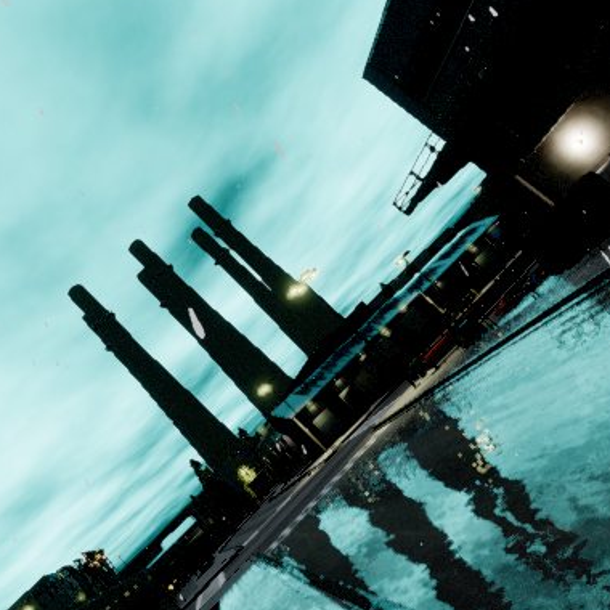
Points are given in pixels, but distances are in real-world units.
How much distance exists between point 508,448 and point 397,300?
61.6m

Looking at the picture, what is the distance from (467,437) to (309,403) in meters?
53.3

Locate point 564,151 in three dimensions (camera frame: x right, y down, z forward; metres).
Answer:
(12.22, -7.18, 26.78)

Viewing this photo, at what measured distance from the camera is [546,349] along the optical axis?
47.4 ft

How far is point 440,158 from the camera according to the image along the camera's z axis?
27.7m

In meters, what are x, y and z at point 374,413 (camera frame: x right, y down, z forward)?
(6.48, 10.57, 49.57)

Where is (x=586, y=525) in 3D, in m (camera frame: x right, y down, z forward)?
(3.06, 2.45, 5.86)

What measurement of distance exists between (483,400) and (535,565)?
974 centimetres

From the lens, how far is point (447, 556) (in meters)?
8.10

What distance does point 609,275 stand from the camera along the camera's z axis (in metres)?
15.2

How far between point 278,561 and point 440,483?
12.5 metres

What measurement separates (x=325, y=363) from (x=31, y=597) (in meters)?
54.5

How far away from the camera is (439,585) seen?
746 centimetres

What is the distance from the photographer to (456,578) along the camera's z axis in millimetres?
7198

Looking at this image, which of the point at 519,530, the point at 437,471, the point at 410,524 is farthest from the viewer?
the point at 437,471

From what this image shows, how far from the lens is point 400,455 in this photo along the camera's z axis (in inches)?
751

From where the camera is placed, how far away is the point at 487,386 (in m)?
16.7

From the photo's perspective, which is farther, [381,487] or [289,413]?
[289,413]

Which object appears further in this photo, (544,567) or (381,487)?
(381,487)

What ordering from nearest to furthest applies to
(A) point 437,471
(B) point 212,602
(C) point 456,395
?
(A) point 437,471 → (C) point 456,395 → (B) point 212,602

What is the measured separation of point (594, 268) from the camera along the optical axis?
16767 mm

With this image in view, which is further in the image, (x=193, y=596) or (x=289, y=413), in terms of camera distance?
(x=289, y=413)

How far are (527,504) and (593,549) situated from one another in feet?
6.80
